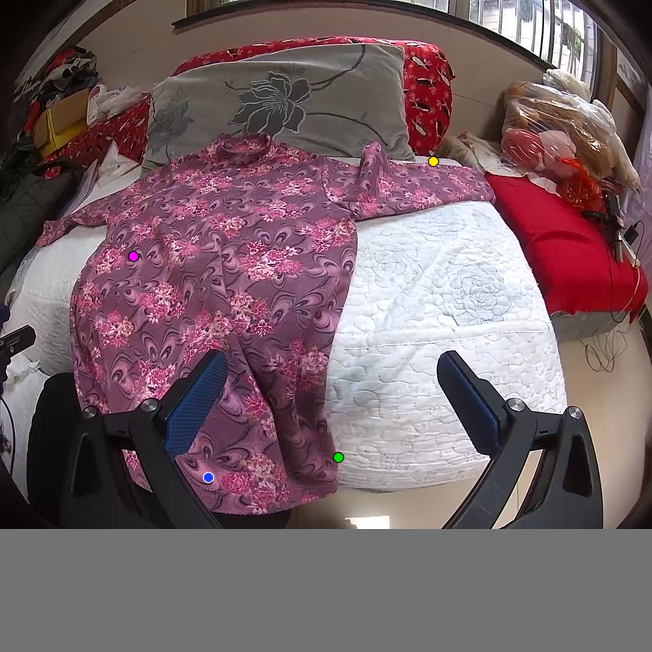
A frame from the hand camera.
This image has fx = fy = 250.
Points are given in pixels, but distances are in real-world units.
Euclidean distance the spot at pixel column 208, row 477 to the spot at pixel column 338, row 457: 115 millimetres
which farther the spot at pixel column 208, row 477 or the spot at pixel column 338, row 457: the spot at pixel column 338, row 457
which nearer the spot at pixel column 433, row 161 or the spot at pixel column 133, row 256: the spot at pixel column 133, row 256
